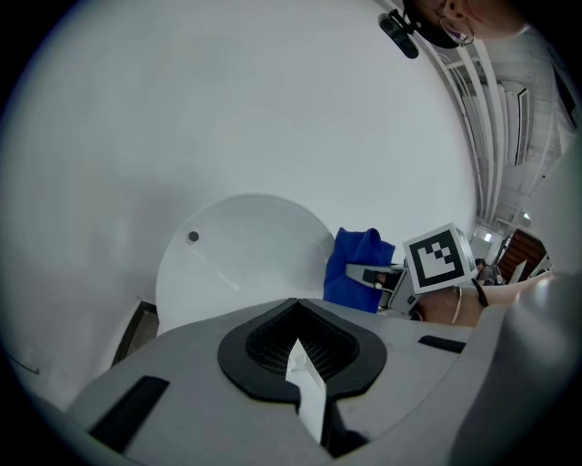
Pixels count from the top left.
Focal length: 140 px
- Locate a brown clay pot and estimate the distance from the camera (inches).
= No brown clay pot in view
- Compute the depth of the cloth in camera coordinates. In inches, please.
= 9.0
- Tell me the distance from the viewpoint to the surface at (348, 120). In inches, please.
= 16.8
